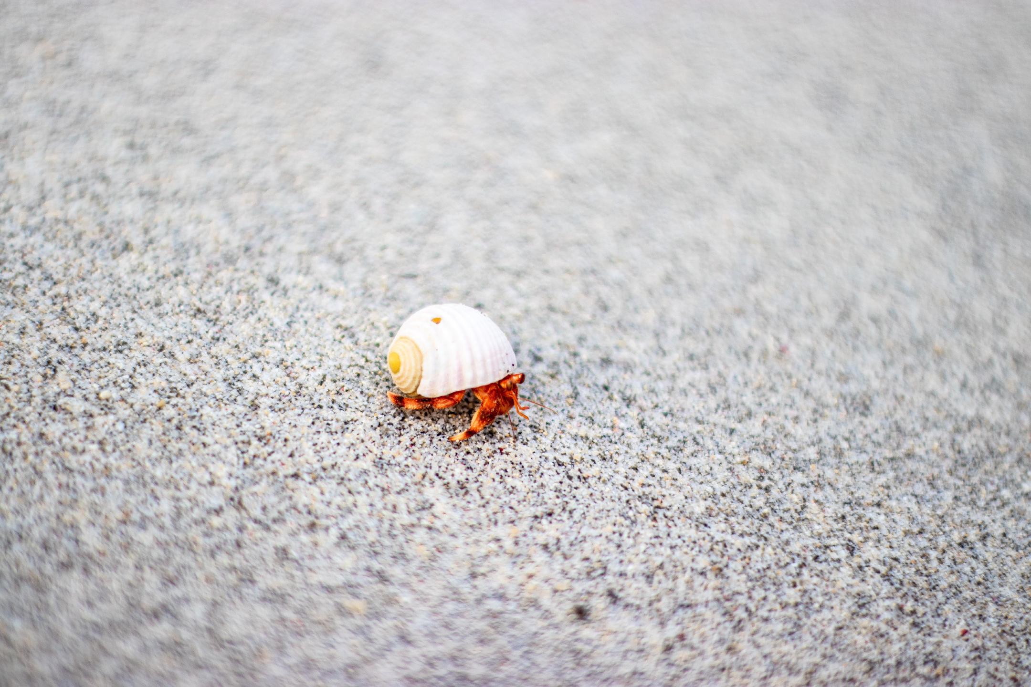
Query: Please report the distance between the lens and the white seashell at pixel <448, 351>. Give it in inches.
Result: 5.8
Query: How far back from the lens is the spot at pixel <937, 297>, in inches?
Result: 7.7
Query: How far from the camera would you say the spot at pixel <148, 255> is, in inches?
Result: 6.8
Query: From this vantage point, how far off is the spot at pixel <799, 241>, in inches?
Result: 8.0
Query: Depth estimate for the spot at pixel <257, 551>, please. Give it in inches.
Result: 5.4
